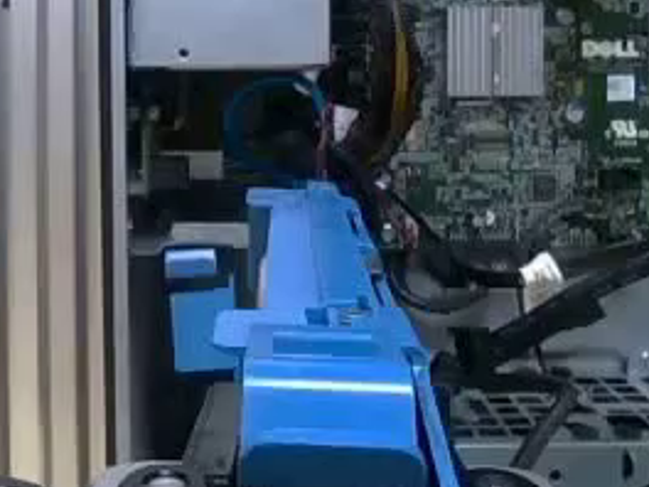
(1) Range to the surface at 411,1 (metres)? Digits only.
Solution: 0.438
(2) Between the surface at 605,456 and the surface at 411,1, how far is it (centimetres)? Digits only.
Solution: 20.6
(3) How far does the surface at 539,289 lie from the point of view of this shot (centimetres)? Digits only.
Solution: 33.9
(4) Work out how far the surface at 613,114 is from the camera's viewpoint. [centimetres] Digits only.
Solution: 45.5
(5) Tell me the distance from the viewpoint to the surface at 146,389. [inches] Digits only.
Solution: 14.1
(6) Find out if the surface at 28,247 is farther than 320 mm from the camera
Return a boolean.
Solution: true
